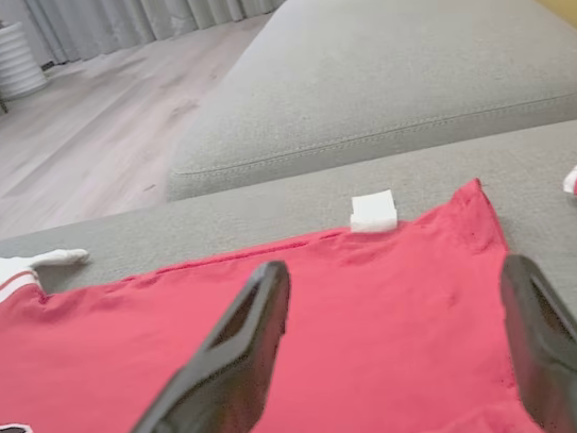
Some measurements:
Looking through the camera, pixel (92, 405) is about 0.245 metres away.
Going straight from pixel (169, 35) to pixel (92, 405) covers 3.827 metres.
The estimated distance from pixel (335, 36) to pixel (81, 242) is 0.525 metres.
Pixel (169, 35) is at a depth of 3.777 metres.
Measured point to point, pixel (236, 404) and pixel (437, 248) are 0.191 metres apart.
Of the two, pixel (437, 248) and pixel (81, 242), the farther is pixel (81, 242).
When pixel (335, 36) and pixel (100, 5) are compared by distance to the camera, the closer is pixel (335, 36).
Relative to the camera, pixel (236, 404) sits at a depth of 0.081 metres.
